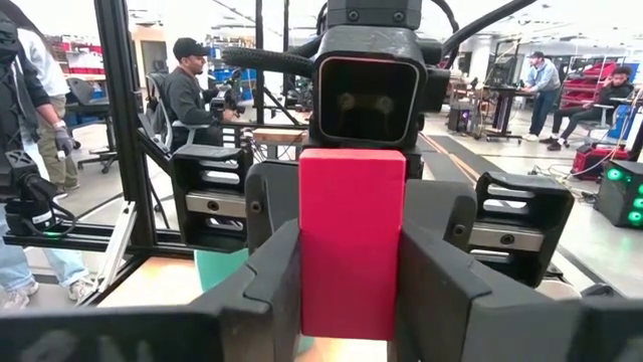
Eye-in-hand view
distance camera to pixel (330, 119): 160mm
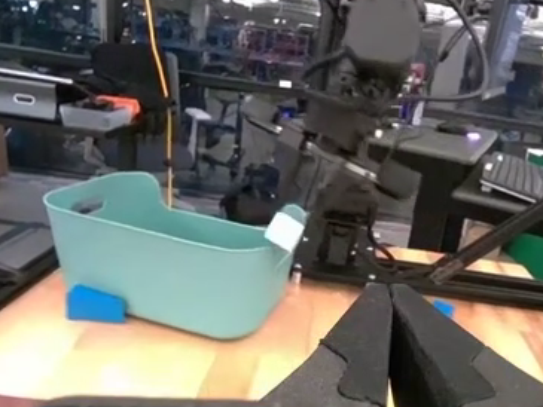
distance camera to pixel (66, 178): 3594mm
